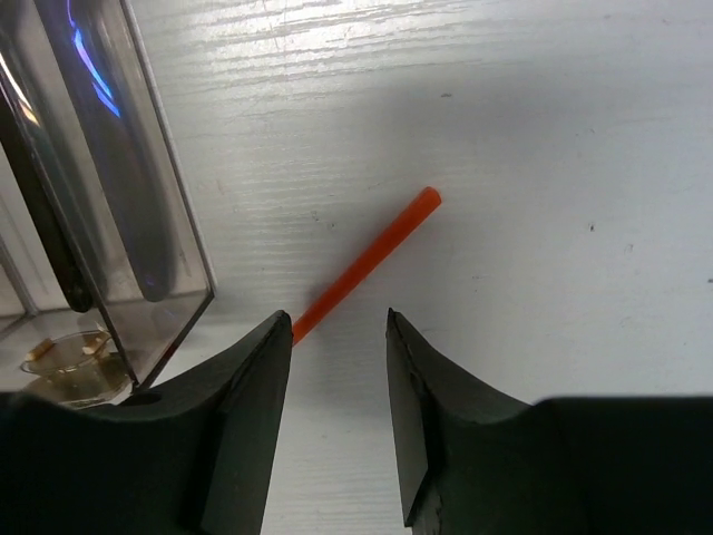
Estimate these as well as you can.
<question>Judging from the image, how far is the red chopstick at (369, 263) from the surface at (329, 33)? No need to be exact.</question>
<answer>Roughly 8 centimetres</answer>
<question>What is the direct line distance between the surface at (549, 278) and the surface at (668, 30)? No need to be exact.</question>
<answer>Roughly 8 centimetres</answer>
<question>distance camera the surface at (544, 58)
No need to be exact.</question>
<answer>Roughly 13 centimetres</answer>
<question>What depth would a depth sensor at the camera report for the red chopstick at (369, 263)? No need to be exact.</question>
<answer>Roughly 16 centimetres</answer>
<question>Estimate depth: the surface at (549, 278). No need to be exact.</question>
<answer>Roughly 16 centimetres</answer>
<question>Does the surface at (633, 176) sit beyond the 6 centimetres mark from the camera?</question>
<answer>Yes</answer>
<question>Taking depth into account, what's the distance between the surface at (148, 135) and the surface at (633, 176)? No need to be exact.</question>
<answer>Roughly 16 centimetres</answer>
<question>How far is the surface at (148, 135) from me, looking through this camera? No need to be exact.</question>
<answer>Roughly 15 centimetres</answer>
